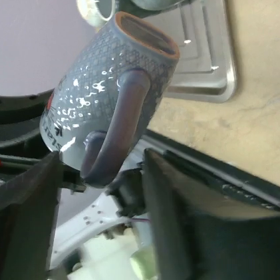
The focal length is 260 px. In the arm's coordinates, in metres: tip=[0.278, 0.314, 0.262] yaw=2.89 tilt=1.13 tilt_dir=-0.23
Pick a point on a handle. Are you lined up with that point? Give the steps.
Handle: at (122, 113)
Going straight down, the gripper lands at: (101, 156)
Gap right in the image ≈ 0.002 m
Gap up in the image ≈ 0.033 m
Image right, in the arm's axes = (cos(yaw), sin(yaw)) = (cos(2.89), sin(2.89)) = (-0.969, 0.249)
Image up, in the arm's axes = (-sin(yaw), cos(yaw)) = (-0.249, -0.969)
Move = gap right * image right + gap up * image up = 0.002 * (-0.969, 0.249) + 0.033 * (-0.249, -0.969) = (-0.010, -0.031) m
Target = tip + move = (0.278, 0.314) + (-0.010, -0.031) = (0.268, 0.283) m
Distance to move = sqrt((-0.010)^2 + (-0.031)^2) = 0.033 m
Lined up (within 0.02 m)? 0.033 >= 0.02, so no
